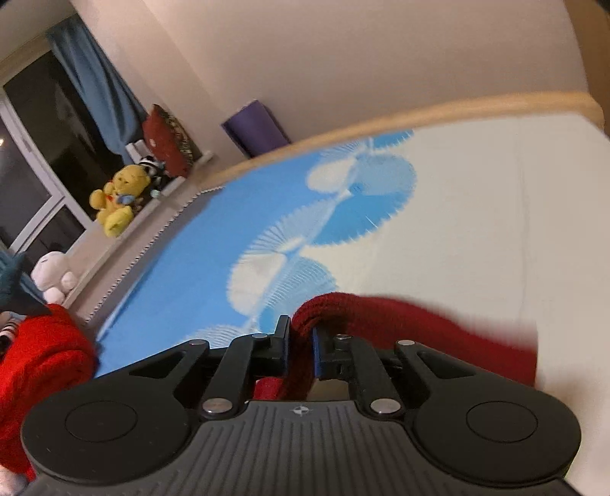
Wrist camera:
Input: I'm checking: the spot at column 111, row 313 further than 34 centimetres from the camera? Return JSON.
Output: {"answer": true}
Input: Give me the depth of the spot at column 331, row 66. (in centimetres) Return JSON.
Output: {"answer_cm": 88.3}
Input: Give me the direct distance from the spot at column 467, row 288 to the spot at column 177, row 27. (in centimetres) Return JSON.
Output: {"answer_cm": 159.7}
Input: Could you estimate how far the spot at column 325, row 281 is from the camera in centimetres? Return JSON.
Output: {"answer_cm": 39.0}
